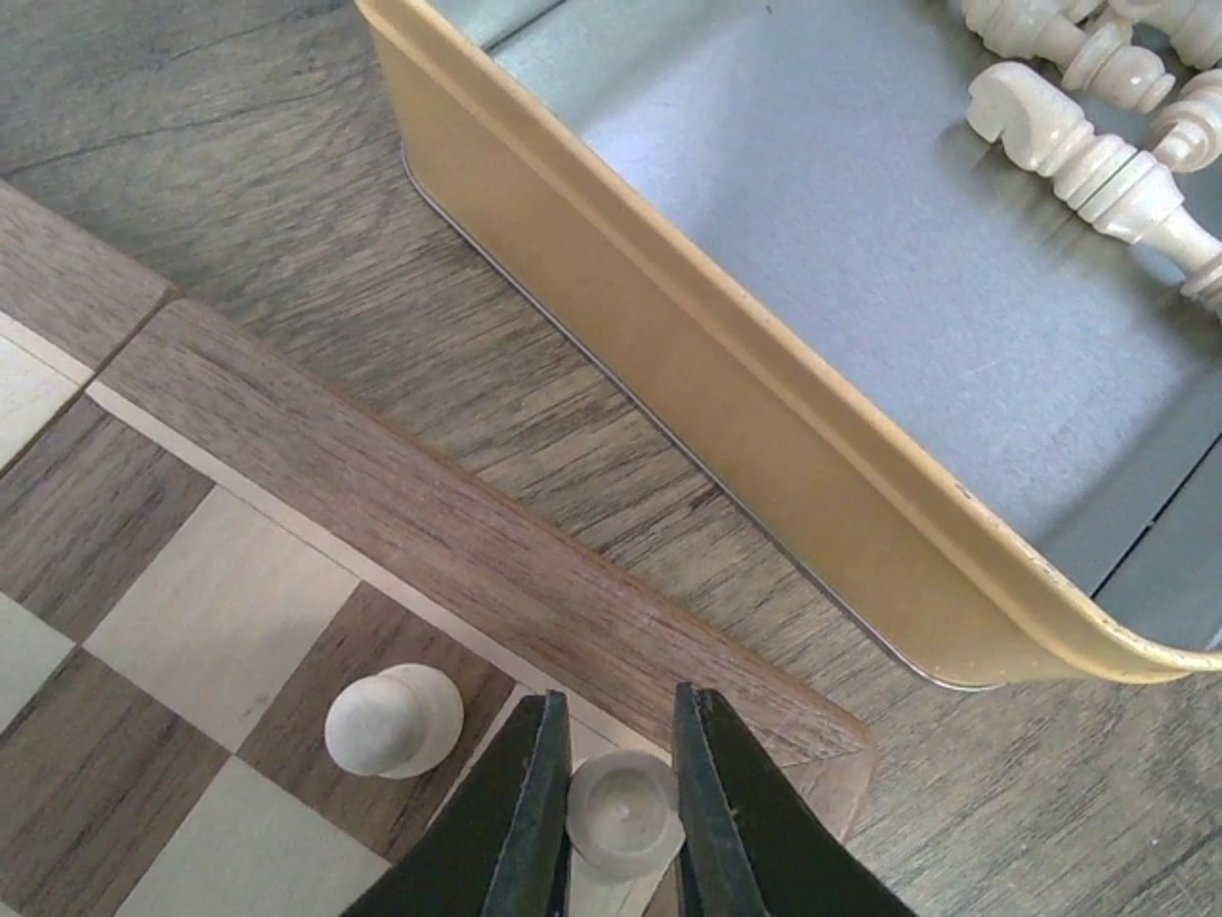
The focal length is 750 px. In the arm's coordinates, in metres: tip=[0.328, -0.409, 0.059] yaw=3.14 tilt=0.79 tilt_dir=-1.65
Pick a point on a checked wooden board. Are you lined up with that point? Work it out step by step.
Checked wooden board: pixel (226, 545)
Where the gripper would land if lowered vertically: (623, 737)
Error right in the picture ≈ -0.061 m
Error up in the picture ≈ 0.029 m
Picture right, in the arm's axes = (cos(yaw), sin(yaw)) = (cos(3.14), sin(3.14)) = (-1.000, 0.002)
Picture up, in the arm's axes = (-sin(yaw), cos(yaw)) = (-0.002, -1.000)
Move = error right · picture right + error up · picture up = -0.061 · (-1.000, 0.002) + 0.029 · (-0.002, -1.000) = (0.061, -0.029) m
Goal = tip + move = (0.328, -0.409) + (0.061, -0.029) = (0.389, -0.438) m
Distance to move = √(0.061² + (-0.029)²) = 0.068 m
Lined up (within 0.02 m)? 0.068 ≥ 0.02, so no
